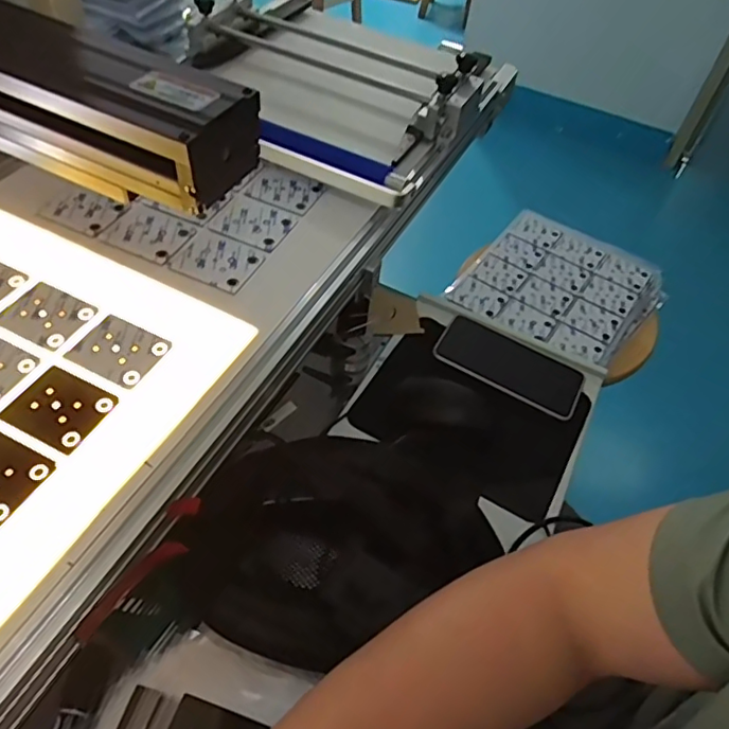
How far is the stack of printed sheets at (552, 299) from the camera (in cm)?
84.8
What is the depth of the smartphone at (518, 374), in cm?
67.2
